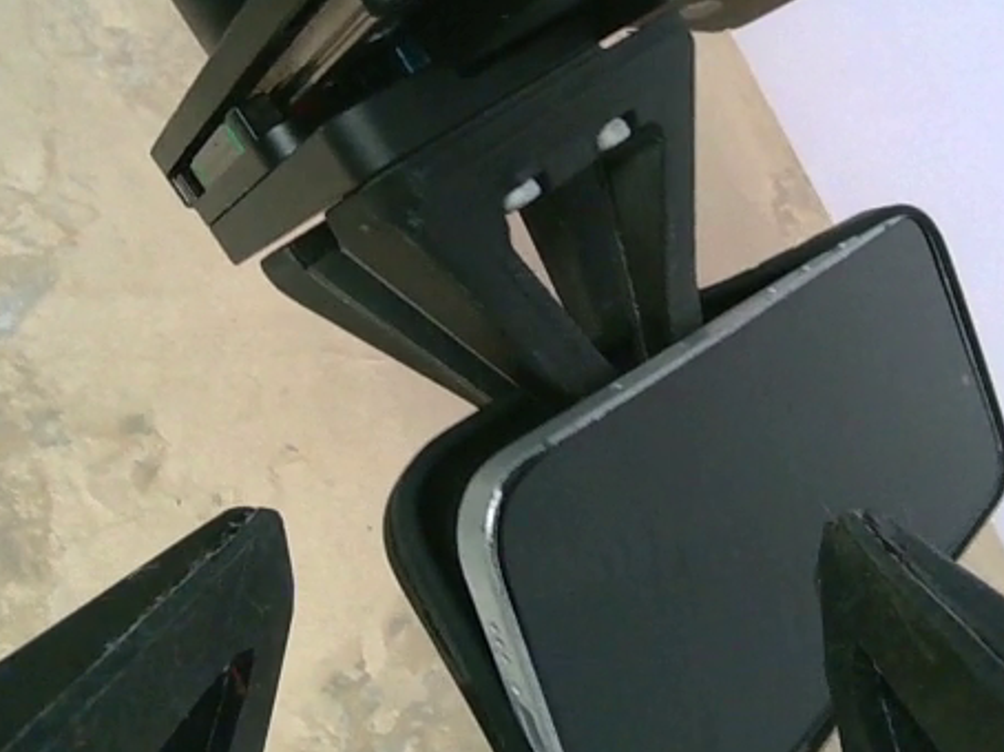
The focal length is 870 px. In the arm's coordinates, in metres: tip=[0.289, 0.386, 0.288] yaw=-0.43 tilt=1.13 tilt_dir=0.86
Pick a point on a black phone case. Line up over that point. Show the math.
Black phone case: at (419, 560)
Where the gripper would land: (479, 591)
Offset right in the picture ≈ -0.003 m
Offset up in the picture ≈ 0.006 m
Picture right, in the arm's axes = (cos(yaw), sin(yaw)) = (cos(-0.43), sin(-0.43)) = (0.909, -0.417)
Picture up, in the arm's axes = (-sin(yaw), cos(yaw)) = (0.417, 0.909)
Move = offset right · picture right + offset up · picture up = -0.003 · (0.909, -0.417) + 0.006 · (0.417, 0.909) = (0.000, 0.007) m
New position = tip + move = (0.289, 0.386) + (0.000, 0.007) = (0.289, 0.393) m
Distance to move = √(0.000² + 0.007²) = 0.007 m
Already lined up (within 0.02 m)? 0.007 < 0.02, so yes
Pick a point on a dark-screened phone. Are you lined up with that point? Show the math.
Dark-screened phone: at (746, 483)
Where the gripper would land: (479, 591)
Offset right in the picture ≈ 0.050 m
Offset up in the picture ≈ 0.024 m
Picture right, in the arm's axes = (cos(yaw), sin(yaw)) = (cos(-0.43), sin(-0.43)) = (0.909, -0.417)
Picture up, in the arm's axes = (-sin(yaw), cos(yaw)) = (0.417, 0.909)
Move = offset right · picture right + offset up · picture up = 0.050 · (0.909, -0.417) + 0.024 · (0.417, 0.909) = (0.055, 0.001) m
New position = tip + move = (0.289, 0.386) + (0.055, 0.001) = (0.344, 0.387) m
Distance to move = √(0.055² + 0.001²) = 0.055 m
Lined up (within 0.02 m)? 0.055 ≥ 0.02, so no
